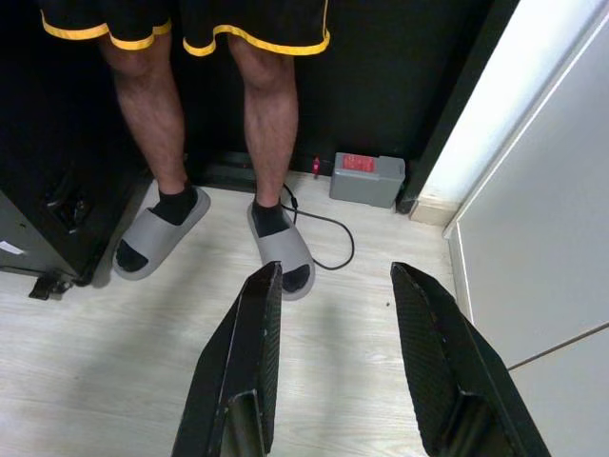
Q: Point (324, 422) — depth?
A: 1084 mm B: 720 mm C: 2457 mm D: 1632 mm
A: B
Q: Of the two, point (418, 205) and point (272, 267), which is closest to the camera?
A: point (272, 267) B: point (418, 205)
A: A
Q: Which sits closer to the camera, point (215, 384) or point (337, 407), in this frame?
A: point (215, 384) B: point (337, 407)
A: A
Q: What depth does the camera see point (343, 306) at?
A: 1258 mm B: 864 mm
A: B
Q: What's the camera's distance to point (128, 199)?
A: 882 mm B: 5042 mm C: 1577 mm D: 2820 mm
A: A
